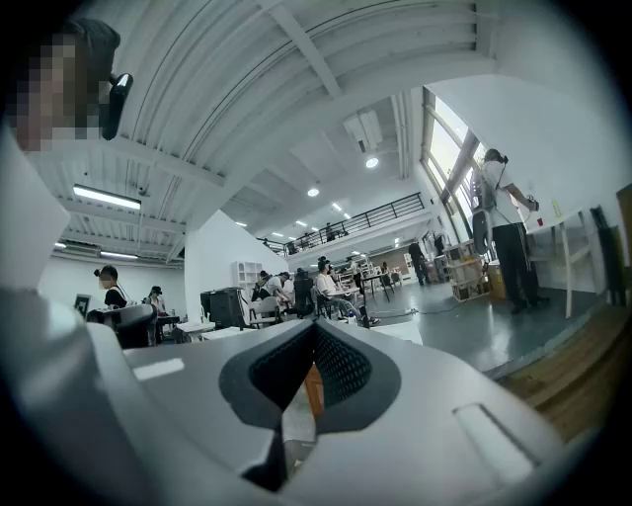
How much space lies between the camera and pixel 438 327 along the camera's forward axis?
1.396 metres

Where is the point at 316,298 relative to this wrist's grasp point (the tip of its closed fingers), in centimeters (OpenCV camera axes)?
(2.1, 93.6, 265.0)

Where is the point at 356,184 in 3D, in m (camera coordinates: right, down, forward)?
(1.986, -3.026, 6.765)

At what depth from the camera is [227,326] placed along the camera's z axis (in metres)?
2.397

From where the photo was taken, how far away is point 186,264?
8.000 ft

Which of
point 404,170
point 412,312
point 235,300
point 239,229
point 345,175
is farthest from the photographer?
point 345,175

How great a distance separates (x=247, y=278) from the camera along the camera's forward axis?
14.104 feet

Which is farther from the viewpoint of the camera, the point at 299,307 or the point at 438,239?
the point at 438,239

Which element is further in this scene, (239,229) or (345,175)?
(345,175)

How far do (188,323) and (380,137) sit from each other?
7.320 metres

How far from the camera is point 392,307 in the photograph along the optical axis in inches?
113.17

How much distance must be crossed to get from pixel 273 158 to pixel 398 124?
444.4cm

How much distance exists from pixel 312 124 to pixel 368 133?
430.7 centimetres

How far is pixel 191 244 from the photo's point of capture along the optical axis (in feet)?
8.549

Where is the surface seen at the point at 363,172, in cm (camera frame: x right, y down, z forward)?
(230.5, -357.5, 655.2)

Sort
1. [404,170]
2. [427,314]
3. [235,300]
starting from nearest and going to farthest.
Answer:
1. [427,314]
2. [235,300]
3. [404,170]

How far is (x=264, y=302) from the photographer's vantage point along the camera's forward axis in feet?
8.239

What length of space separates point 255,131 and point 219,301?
114.19 inches

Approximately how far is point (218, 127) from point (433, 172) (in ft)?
21.199

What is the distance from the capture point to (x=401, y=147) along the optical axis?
435.4 cm

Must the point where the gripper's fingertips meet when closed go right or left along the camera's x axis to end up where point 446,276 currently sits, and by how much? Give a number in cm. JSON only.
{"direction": "right", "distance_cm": 390.9}

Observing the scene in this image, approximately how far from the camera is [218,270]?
360.9 cm

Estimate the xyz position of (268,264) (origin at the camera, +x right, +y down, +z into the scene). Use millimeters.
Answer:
(-1809, 657, 5501)

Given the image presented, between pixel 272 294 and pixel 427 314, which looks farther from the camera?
pixel 272 294

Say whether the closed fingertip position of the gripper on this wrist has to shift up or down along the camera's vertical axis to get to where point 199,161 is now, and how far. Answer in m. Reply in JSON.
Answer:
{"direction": "up", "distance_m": 1.220}

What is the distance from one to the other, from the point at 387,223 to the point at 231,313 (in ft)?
20.923

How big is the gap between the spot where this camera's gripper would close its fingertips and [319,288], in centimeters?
278.8
